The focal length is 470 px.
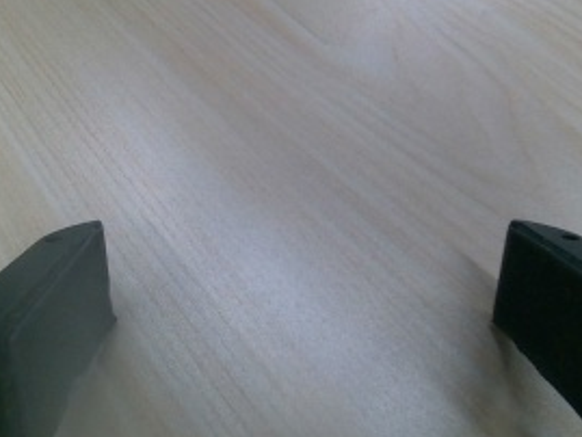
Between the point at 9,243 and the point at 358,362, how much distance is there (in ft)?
0.278

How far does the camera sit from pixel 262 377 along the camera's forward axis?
0.097m

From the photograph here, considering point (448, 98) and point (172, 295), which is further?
point (448, 98)

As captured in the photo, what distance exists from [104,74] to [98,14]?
0.088 ft

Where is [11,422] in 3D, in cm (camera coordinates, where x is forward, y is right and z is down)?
(5.8, -3.6, 2.6)

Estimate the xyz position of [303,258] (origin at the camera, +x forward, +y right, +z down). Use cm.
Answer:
(11.0, 0.3, 0.9)

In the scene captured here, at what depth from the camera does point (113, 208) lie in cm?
11.3

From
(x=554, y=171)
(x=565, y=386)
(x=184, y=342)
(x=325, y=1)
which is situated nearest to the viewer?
(x=565, y=386)

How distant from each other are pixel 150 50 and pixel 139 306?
79mm

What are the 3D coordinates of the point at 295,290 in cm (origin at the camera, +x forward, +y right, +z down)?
(10.6, 0.1, 1.6)

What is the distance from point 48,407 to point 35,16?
0.422 feet

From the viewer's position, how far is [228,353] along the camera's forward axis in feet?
0.325

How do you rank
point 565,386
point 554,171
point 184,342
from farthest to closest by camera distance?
point 554,171 → point 184,342 → point 565,386

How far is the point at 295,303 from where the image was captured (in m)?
0.105

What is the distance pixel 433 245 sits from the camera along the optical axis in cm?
11.3

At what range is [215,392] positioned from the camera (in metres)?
0.095

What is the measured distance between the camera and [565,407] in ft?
0.322

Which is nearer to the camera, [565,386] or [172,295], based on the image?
[565,386]

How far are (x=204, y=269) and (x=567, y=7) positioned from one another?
0.462 ft

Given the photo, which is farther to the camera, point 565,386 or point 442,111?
point 442,111

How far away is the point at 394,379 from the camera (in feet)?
0.323

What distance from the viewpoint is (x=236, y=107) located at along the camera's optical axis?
129mm

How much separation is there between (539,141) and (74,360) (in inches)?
4.82
